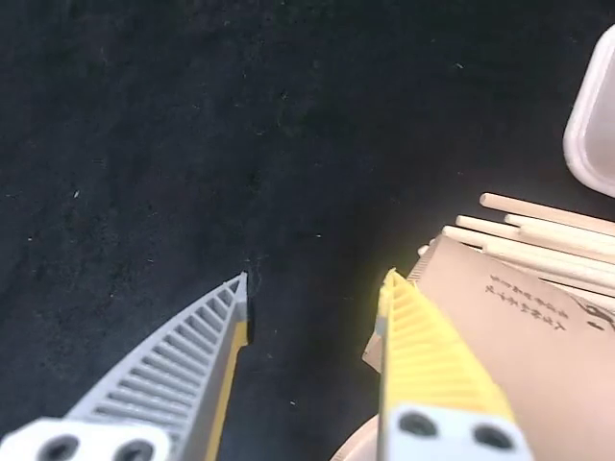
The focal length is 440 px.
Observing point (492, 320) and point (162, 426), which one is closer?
point (162, 426)

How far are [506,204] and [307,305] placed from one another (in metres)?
0.092

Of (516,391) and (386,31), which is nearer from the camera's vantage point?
(516,391)

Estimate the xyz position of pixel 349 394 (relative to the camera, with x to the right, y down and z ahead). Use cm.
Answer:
(2.2, 7.0, 18.2)

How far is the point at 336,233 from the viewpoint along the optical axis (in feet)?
0.591

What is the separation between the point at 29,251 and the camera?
179mm

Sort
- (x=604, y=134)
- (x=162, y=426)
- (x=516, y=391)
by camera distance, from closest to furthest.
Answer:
(x=162, y=426)
(x=516, y=391)
(x=604, y=134)

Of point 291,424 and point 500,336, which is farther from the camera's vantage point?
point 291,424

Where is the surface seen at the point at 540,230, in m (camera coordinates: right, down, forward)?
(0.098, 0.002, 0.176)

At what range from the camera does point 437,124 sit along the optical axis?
0.589ft

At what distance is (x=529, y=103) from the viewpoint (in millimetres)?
181

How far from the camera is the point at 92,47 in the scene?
17.7 cm

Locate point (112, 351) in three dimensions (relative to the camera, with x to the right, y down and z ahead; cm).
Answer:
(-7.5, 5.2, 18.1)

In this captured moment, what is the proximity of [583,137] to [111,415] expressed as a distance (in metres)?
0.191

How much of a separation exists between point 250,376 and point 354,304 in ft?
0.171

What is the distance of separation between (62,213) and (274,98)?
0.322 ft

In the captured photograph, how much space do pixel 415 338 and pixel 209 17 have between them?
14.8cm

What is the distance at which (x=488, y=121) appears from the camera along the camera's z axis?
180 millimetres

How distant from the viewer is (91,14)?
177mm

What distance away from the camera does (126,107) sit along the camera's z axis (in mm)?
178

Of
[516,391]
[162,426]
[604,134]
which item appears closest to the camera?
[162,426]

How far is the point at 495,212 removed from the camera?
180mm
